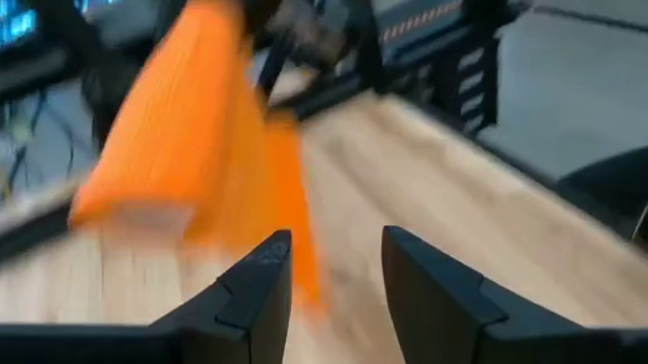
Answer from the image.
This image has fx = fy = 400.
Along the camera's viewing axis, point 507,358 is 5 centimetres out.
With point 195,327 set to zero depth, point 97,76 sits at 40 centimetres.
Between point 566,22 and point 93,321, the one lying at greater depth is point 566,22.
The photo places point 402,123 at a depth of 55 centimetres.
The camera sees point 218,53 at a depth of 18 centimetres.
